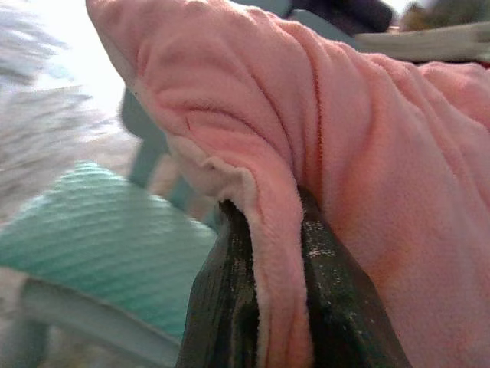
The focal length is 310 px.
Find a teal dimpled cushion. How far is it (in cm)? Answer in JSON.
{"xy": [106, 239], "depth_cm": 45.2}
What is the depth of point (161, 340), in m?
0.462
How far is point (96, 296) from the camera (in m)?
0.433
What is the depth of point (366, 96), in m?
0.107
